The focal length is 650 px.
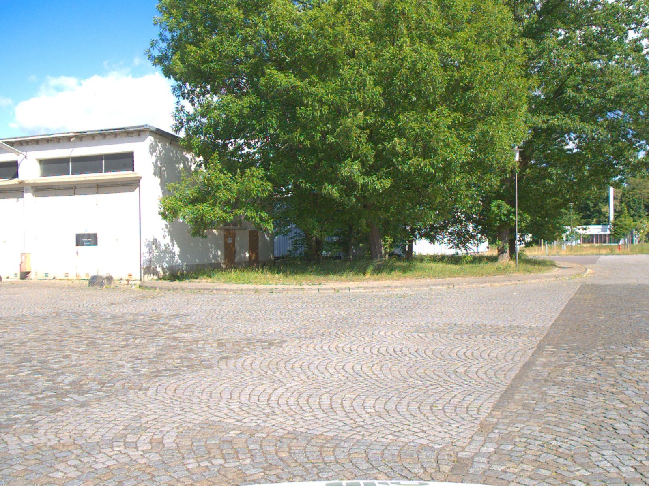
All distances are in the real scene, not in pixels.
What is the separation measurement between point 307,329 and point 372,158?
13738mm

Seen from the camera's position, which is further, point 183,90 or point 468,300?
point 183,90

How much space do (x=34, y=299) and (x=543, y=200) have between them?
31.8m

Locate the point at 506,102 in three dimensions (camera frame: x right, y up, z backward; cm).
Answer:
(649, 479, -2320)

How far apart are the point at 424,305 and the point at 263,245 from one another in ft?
60.9

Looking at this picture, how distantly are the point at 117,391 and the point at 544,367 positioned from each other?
190 inches

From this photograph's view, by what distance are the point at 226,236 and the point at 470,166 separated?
1166cm

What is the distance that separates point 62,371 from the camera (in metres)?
7.97

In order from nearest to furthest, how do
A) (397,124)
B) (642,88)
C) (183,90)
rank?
1. (397,124)
2. (183,90)
3. (642,88)

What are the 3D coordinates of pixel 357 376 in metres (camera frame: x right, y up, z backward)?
(0.37, -1.43, -7.38)

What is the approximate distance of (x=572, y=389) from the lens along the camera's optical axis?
21.4 feet

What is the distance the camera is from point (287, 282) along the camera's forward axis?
76.4 feet

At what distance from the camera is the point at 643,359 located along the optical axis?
313 inches

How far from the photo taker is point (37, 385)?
7.40 m

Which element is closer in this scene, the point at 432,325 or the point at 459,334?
the point at 459,334

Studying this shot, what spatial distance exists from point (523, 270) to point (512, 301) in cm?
1360

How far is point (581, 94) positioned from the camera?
98.9 feet

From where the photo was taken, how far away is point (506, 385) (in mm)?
6679

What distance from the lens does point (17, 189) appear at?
28112mm

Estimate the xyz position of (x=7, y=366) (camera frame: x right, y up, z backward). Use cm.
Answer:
(-406, -151, -852)

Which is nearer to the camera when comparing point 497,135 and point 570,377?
point 570,377

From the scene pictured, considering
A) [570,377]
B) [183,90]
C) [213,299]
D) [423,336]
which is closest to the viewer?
[570,377]

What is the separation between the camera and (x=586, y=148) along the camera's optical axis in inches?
1387
